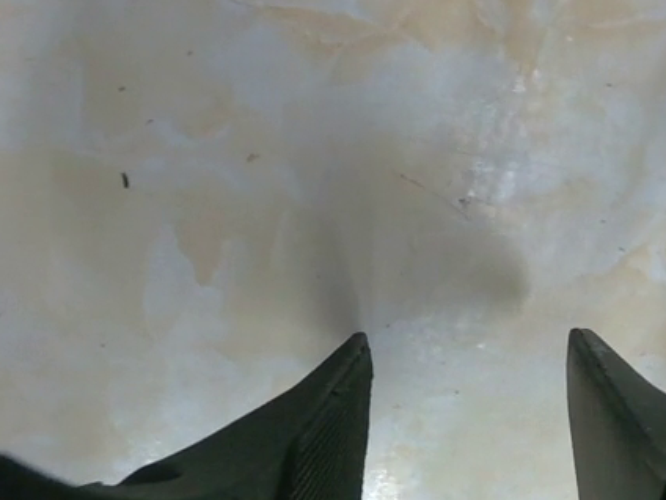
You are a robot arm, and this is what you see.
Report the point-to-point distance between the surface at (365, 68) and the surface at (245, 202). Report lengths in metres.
Roughly 0.035 meters.

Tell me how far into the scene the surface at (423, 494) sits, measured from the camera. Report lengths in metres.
Roughly 0.176 meters.

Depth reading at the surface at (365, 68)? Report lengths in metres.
Roughly 0.134 meters.

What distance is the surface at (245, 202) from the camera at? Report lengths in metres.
Roughly 0.141 meters.

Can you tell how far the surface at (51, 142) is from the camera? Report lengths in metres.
Roughly 0.133 meters.

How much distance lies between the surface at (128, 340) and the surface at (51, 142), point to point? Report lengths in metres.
Roughly 0.042 meters.

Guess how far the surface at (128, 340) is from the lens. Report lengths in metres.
Roughly 0.149 meters.

